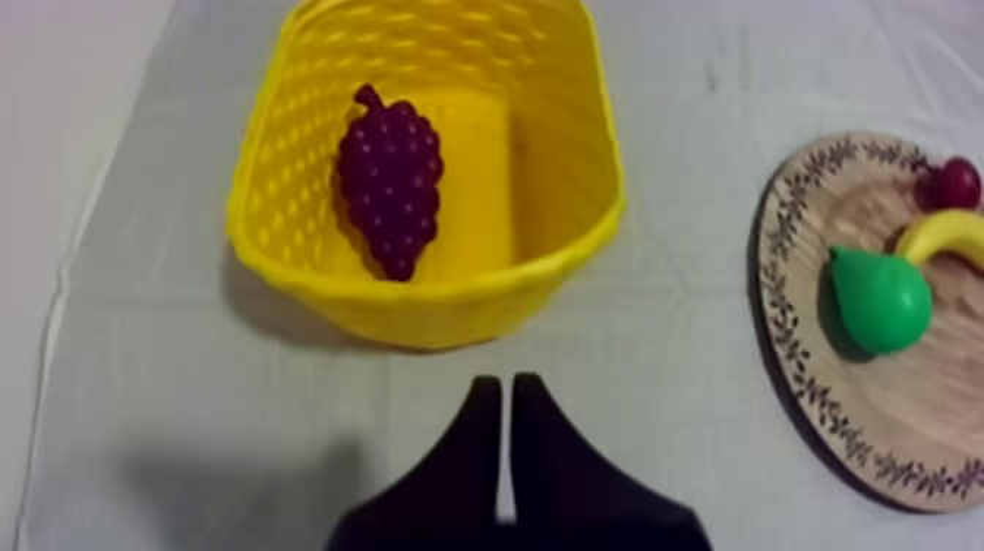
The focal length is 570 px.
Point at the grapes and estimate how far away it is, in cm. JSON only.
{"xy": [390, 176], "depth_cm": 33.6}
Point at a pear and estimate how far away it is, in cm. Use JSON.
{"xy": [879, 298], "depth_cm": 29.8}
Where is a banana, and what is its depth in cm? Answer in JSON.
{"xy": [949, 232], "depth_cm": 33.9}
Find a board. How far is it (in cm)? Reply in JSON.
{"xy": [908, 403], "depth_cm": 31.9}
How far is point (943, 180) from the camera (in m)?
0.360
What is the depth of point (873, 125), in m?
0.428
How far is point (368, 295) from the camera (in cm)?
23.3
